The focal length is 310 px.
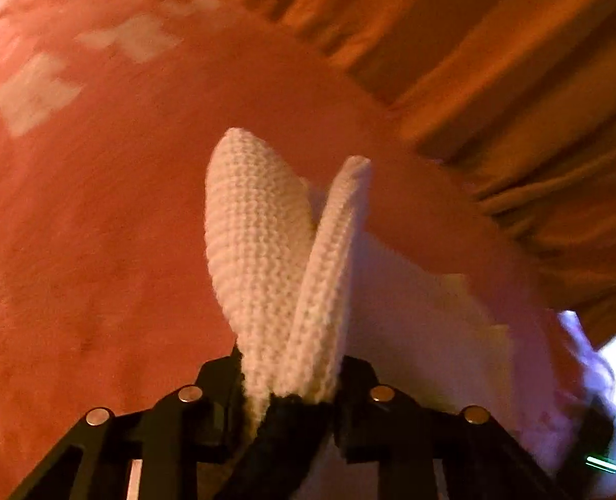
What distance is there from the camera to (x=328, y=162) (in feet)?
1.047

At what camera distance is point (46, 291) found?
0.132 m

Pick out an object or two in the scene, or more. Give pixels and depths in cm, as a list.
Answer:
- white knitted garment (266, 248): 10.5 cm

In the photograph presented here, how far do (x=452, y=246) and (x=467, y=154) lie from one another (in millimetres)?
233

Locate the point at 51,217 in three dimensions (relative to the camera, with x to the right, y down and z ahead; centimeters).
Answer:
(-15.9, -2.1, 14.6)

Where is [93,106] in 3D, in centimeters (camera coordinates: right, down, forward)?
(-17.0, -11.7, 18.9)

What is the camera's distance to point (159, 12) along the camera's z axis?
0.277 m

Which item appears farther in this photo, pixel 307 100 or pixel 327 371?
pixel 307 100

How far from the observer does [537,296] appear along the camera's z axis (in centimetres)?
65.9

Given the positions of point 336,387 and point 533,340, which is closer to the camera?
point 336,387

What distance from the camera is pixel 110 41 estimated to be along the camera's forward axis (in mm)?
220

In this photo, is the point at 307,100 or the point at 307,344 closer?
the point at 307,344

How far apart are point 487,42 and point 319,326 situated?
48.1 cm

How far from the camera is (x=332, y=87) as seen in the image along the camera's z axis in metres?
0.403

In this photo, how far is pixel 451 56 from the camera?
379 mm

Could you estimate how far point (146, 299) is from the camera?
168 millimetres

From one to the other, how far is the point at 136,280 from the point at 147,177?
0.076 meters

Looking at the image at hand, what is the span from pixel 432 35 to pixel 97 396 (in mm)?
540
